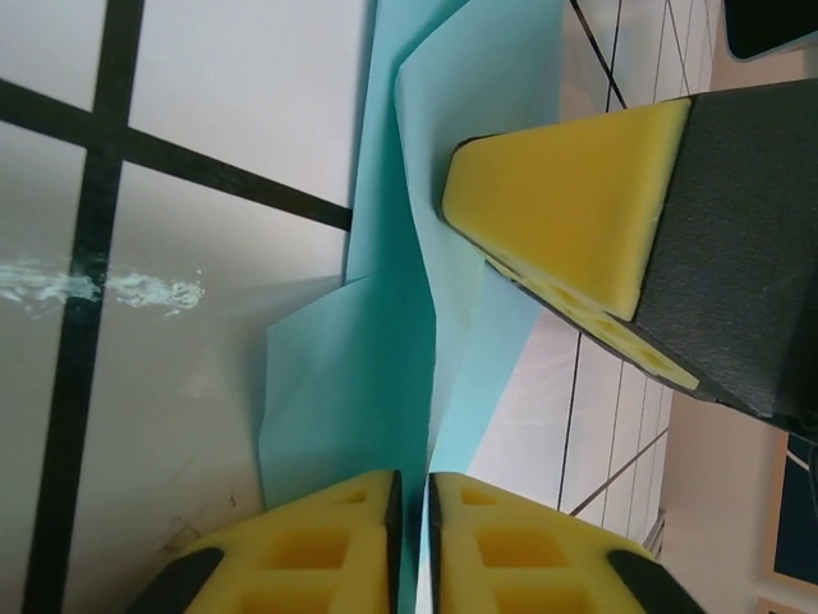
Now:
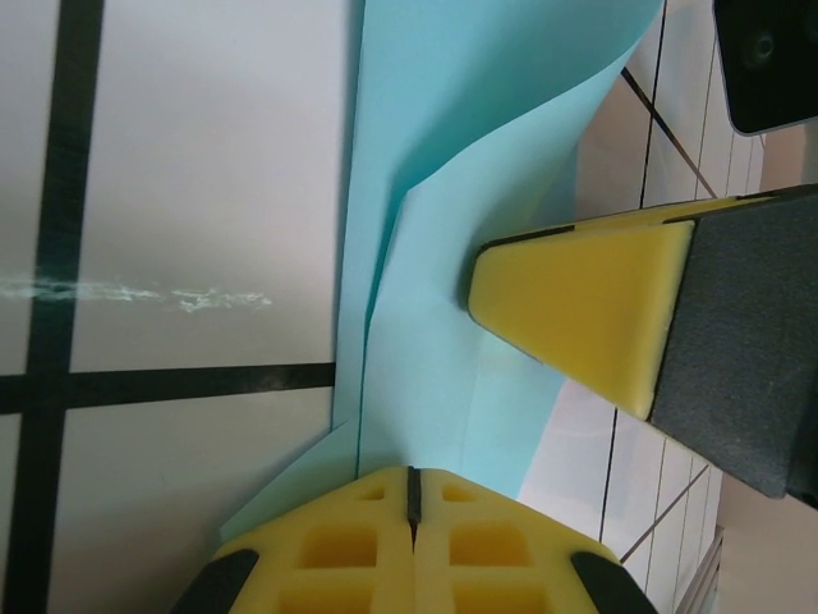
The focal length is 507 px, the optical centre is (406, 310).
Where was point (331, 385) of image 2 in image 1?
[347, 234]
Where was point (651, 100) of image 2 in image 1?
[611, 71]
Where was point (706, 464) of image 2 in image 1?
[651, 442]
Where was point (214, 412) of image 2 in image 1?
[251, 220]
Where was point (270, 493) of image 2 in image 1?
[292, 317]
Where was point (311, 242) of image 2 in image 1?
[336, 92]
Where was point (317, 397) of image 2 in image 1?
[335, 240]
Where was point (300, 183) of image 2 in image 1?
[330, 35]
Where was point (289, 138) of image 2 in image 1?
out of view
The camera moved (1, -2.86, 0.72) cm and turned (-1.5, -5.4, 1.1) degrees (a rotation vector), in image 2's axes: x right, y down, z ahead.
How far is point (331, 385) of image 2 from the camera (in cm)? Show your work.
Match in image 1: (347, 234)
Lens distortion: small
With the camera's turn undone = (347, 234) rotated by (1.5, 5.4, -1.1) degrees = (393, 222)
Disparity in y = 222 - 385 = -163 px
Pixels from centre = 222 - 310 = -88 px
Depth = (focal length × move down - pixels from centre × move ahead) / disparity = (507 × (-2.86) - (-88) × 0.72) / (-163) = (-1450.02 - (-63.36)) / (-163) = -1386.66 / (-163) = 8.5 cm
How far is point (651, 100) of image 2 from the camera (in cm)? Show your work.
Match in image 1: (611, 71)
Lens distortion: small
With the camera's turn undone = (611, 71) rotated by (1.5, 5.4, -1.1) degrees = (667, 39)
Disparity in y = 39 - 100 = -61 px
Pixels from centre = 39 - 310 = -271 px
Depth = (focal length × move down - pixels from centre × move ahead) / disparity = (507 × (-2.86) - (-271) × 0.72) / (-61) = (-1450.02 - (-195.12)) / (-61) = -1254.9 / (-61) = 20.6 cm
